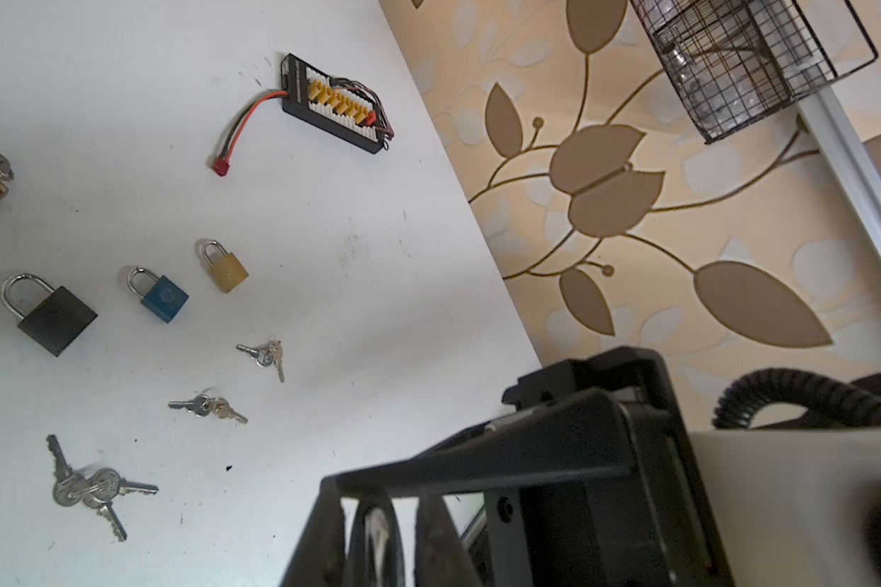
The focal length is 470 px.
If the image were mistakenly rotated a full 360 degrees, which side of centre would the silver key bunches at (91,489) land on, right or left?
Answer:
left
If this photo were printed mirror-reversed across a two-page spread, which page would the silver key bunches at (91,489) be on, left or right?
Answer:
right
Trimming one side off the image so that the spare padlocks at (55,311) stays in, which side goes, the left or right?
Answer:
right
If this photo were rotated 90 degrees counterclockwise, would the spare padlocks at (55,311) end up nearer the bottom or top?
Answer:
bottom
